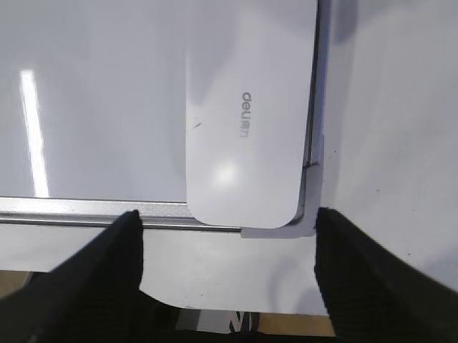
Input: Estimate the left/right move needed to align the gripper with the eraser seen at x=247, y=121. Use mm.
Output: 12 mm right
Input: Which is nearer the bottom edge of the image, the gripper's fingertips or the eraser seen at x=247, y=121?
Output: the gripper's fingertips
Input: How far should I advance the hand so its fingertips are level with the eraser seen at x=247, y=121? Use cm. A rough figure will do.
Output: 7 cm
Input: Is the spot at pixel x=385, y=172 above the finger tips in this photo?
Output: yes
